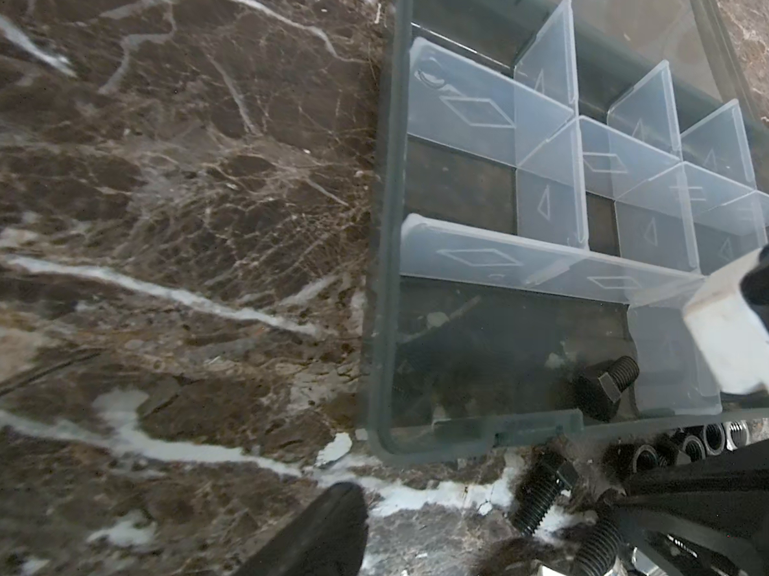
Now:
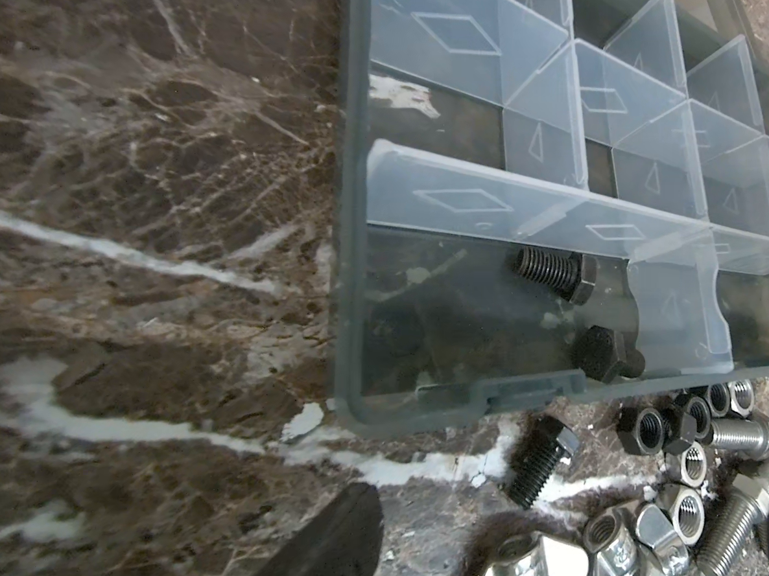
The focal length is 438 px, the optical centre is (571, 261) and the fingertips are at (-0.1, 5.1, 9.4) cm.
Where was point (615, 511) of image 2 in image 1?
[612, 541]
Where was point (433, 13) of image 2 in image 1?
[458, 97]
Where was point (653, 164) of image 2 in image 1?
[652, 217]
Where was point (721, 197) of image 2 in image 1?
[718, 245]
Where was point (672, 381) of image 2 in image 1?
[667, 421]
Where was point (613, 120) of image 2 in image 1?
[615, 178]
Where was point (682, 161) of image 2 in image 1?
[678, 214]
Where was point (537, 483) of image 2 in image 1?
[539, 512]
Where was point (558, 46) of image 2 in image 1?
[565, 121]
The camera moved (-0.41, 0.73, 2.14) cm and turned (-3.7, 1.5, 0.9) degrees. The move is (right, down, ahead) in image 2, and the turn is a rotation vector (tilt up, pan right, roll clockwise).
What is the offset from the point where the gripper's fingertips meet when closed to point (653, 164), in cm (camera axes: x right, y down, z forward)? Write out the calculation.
In image 1: (652, 217)
Lens distortion: small, but non-square pixels can throw off triangulation
Estimated depth ~ 23.0 cm
Right of the camera ~ 4.3 cm
Down from the camera ~ -4.7 cm
Offset = (right, down, depth) - fingertips = (4.3, -4.7, 23.0) - (-0.1, 5.1, 9.4) = (4.4, -9.8, 13.6) cm
Between the fingers? no
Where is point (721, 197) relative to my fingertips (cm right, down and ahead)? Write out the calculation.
In image 1: (718, 245)
Lens distortion: small, but non-square pixels can throw off triangulation
Estimated depth ~ 28.0 cm
Right of the camera ~ 9.6 cm
Down from the camera ~ -3.8 cm
Offset = (right, down, depth) - fingertips = (9.6, -3.8, 28.0) - (-0.1, 5.1, 9.4) = (9.7, -8.9, 18.6) cm
Between the fingers? no
